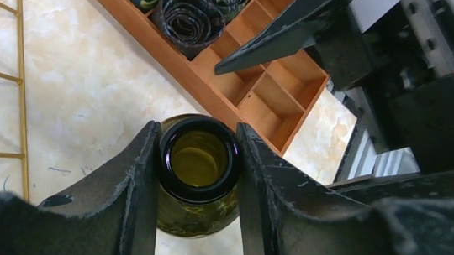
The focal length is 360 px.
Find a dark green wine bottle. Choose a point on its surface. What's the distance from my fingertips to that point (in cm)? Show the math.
Where the fingertips would meet: pixel (199, 131), depth ~ 14.9 cm
Dark green wine bottle: pixel (199, 157), depth ~ 11.6 cm
Ahead = object depth - fingertip depth = 11.6 - 14.9 = -3.3 cm
Right of the fingertips ~ 0.0 cm
Down from the fingertips ~ 0.4 cm
Straight-line distance = sqrt(ahead**2 + right**2 + down**2) = sqrt((-3.3)**2 + 0.0**2 + 0.4**2) = 3.3 cm
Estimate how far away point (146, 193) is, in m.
0.099
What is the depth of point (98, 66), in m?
0.464
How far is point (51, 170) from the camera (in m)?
0.400
